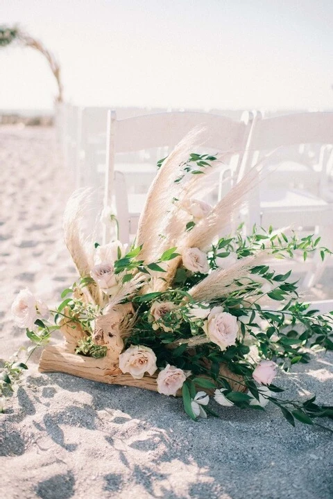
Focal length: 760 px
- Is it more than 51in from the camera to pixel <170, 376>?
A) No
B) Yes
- B
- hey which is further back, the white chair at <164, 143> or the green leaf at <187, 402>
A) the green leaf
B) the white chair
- B
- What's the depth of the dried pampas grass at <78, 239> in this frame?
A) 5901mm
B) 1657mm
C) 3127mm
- B
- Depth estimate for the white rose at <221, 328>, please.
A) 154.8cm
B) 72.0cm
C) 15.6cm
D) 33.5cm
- A
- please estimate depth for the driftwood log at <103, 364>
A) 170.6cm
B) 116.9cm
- A
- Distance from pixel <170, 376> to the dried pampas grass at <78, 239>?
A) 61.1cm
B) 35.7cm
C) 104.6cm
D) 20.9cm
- B
